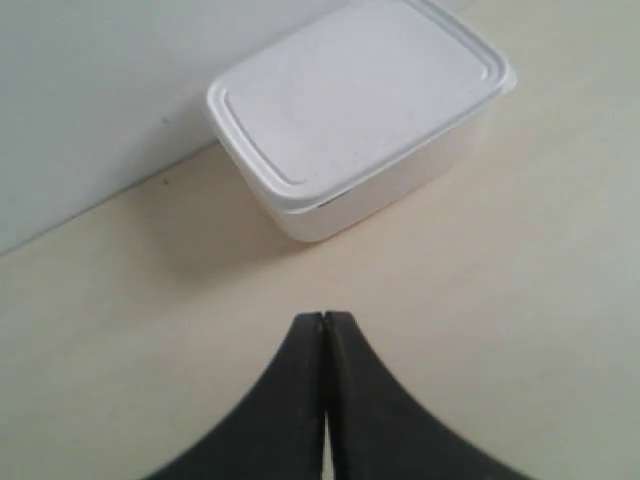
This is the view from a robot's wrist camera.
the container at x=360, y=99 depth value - 331 mm
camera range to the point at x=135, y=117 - 349 mm
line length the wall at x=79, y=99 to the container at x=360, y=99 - 180 mm
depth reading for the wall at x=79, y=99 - 314 mm
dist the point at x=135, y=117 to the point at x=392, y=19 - 201 mm
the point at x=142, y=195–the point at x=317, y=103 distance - 161 mm
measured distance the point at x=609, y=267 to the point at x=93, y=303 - 345 mm
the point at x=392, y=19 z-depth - 371 mm
